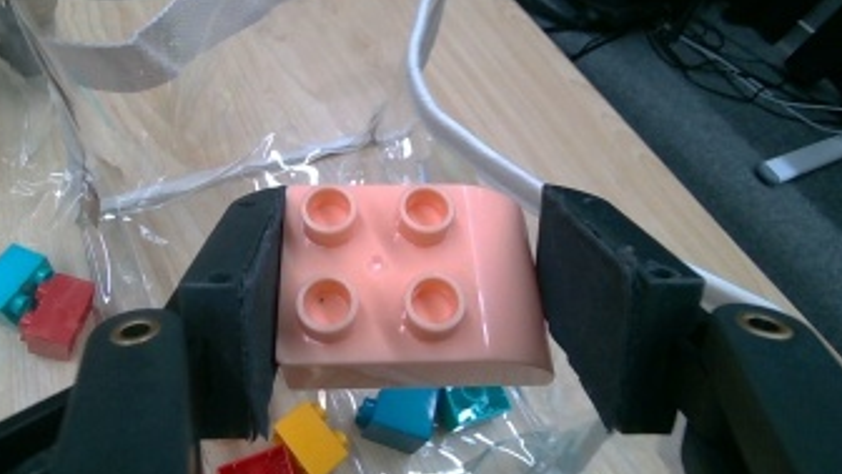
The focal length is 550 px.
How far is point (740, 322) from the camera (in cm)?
6.3
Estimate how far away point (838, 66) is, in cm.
168.0
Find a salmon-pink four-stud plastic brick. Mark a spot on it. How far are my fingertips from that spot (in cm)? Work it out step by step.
Where the fingertips would meet: at (413, 220), depth ≈ 11.2 cm
Salmon-pink four-stud plastic brick: at (409, 297), depth ≈ 8.6 cm
Ahead = object depth − fingertip depth = 8.6 − 11.2 = -2.6 cm
Right of the fingertips ≈ -0.3 cm
Down from the fingertips ≈ 1.0 cm
Distance = √(ahead² + right² + down²) = √((-2.6)² + (-0.3)² + 1.0²) = 2.8 cm
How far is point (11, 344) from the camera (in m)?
0.271
